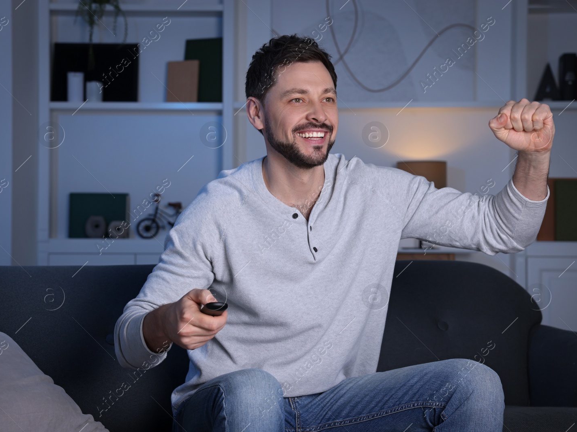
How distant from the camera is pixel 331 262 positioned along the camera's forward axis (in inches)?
52.9

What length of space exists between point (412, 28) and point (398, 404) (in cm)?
253

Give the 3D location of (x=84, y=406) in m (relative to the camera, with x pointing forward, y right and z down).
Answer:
(1.40, -0.51, 0.47)

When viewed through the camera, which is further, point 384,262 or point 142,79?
point 142,79

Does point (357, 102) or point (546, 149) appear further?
point (357, 102)

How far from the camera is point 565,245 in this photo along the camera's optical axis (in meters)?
2.96

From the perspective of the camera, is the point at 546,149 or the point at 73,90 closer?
the point at 546,149

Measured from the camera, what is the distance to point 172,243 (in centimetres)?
128

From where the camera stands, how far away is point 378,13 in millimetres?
3184

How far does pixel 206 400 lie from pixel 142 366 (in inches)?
6.1

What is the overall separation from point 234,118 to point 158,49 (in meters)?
0.62

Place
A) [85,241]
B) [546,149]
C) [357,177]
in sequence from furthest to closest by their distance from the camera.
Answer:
[85,241] → [357,177] → [546,149]

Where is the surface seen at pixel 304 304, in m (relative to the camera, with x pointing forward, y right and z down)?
(1.30, 0.04, 0.21)

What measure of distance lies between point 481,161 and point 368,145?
2.13 feet

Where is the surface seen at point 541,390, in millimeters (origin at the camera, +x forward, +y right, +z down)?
(1571, 712, 490)

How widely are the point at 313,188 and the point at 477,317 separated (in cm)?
64

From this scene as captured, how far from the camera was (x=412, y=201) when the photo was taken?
144 cm

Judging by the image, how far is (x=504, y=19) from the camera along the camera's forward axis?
3.12 meters

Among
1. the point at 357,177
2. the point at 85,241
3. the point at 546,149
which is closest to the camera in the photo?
the point at 546,149

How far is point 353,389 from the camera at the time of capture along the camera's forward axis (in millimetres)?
1250

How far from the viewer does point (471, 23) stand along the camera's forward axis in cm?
313

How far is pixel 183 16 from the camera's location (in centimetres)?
322

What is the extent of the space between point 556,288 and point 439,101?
121cm
